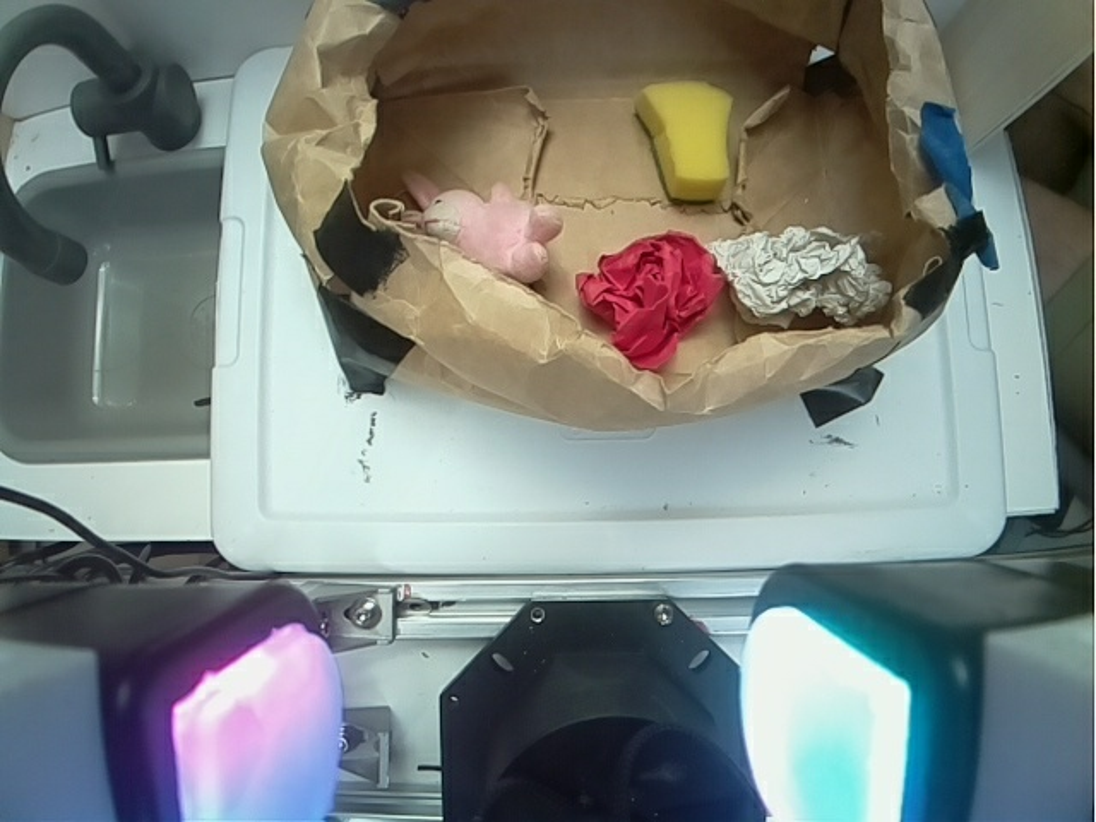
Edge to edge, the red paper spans six centimetres.
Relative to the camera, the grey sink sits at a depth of thirty-two centimetres.
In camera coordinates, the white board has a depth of twenty-eight centimetres.
